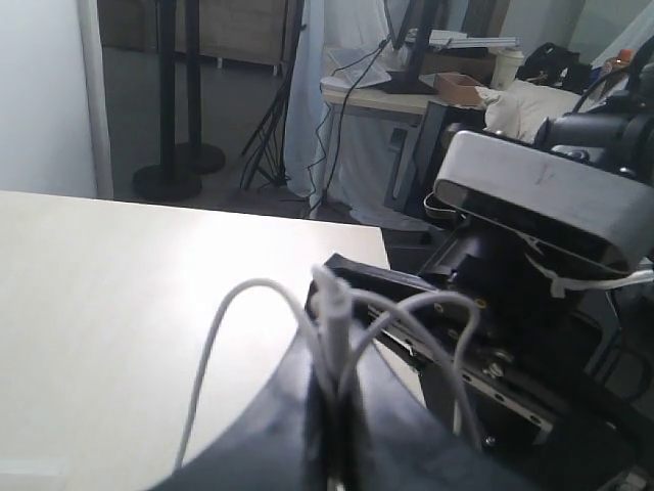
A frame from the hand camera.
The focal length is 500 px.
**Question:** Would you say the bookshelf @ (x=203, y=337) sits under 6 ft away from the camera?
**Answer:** The camera can't see the bookshelf from here.

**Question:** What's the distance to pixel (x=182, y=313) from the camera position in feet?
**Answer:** around 2.2 ft

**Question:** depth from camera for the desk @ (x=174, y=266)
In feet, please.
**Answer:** around 2.4 ft

